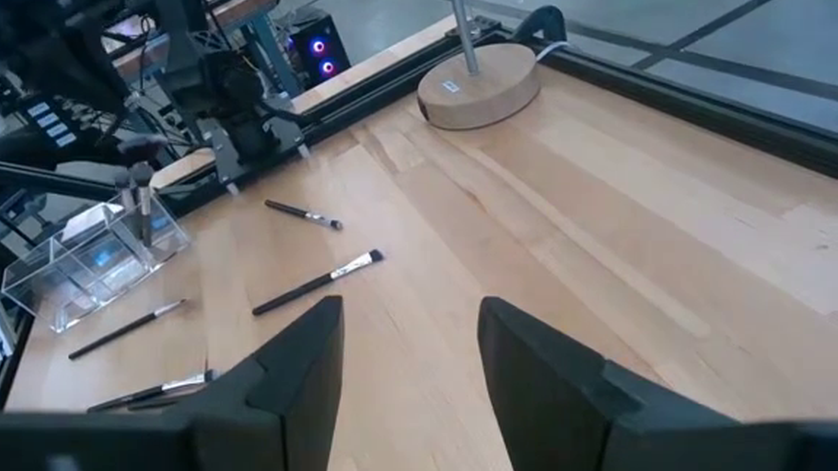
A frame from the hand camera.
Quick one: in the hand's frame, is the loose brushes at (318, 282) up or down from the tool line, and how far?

Down: 13.2 cm

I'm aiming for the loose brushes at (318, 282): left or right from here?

Left

